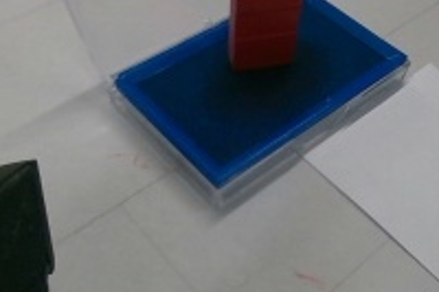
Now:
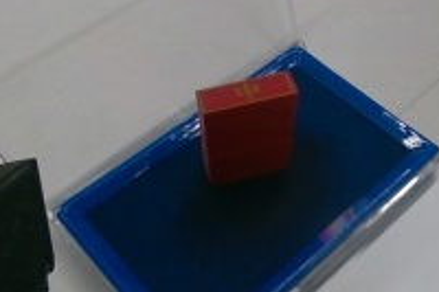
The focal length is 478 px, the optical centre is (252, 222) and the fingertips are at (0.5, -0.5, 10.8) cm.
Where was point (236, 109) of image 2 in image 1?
out of view
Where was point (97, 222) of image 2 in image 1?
[146, 89]
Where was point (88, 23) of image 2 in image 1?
out of view
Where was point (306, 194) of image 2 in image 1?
[305, 80]
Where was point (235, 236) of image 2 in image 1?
[251, 102]
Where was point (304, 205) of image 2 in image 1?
[303, 87]
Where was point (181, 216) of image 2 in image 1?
[211, 88]
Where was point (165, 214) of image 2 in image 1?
[199, 86]
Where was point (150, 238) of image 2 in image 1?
[187, 100]
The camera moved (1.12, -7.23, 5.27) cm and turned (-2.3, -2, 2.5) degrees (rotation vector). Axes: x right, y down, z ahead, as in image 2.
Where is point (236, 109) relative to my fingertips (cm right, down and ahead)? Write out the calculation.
Same point in image 1: out of view, so can't triangulate
Depth by eye ~ 15.2 cm
Right of the camera = (x - centre x) * depth / focal length = (236 - 252) * 15.2 / 478 = -0.5 cm
Down from the camera = (y - centre y) * depth / focal length = (109 - 222) * 15.2 / 478 = -3.6 cm
From the fingertips = (right, down, depth) - fingertips = (-0.5, -3.6, 15.2) - (0.5, -0.5, 10.8) = (-1.0, -3.1, 4.4) cm
Would the fingertips close on that exact spot? no
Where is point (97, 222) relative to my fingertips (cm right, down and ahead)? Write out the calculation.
Same point in image 1: (146, 89)
Lens distortion: small
Without the rotation = (146, 89) rotated by (2.3, 2, -2.5) degrees = (156, 74)
Shift in y = 74 - 222 = -148 px
Pixels from centre = 74 - 222 = -148 px
Depth = (focal length * move down - pixels from centre * move ahead) / shift = (478 * (-7.23) - (-148) * 5.27) / (-148) = (-3455.94 - (-779.96)) / (-148) = -2675.98 / (-148) = 18.1 cm
Right of the camera = (x - centre x) * depth / focal length = (97 - 252) * 18.1 / 478 = -5.9 cm
Down from the camera = (y - centre y) * depth / focal length = (222 - 222) * 18.1 / 478 = 0.0 cm
From the fingertips = (right, down, depth) - fingertips = (-5.9, 0.0, 18.1) - (0.5, -0.5, 10.8) = (-6.4, 0.5, 7.3) cm
Would the fingertips close on that exact spot? no
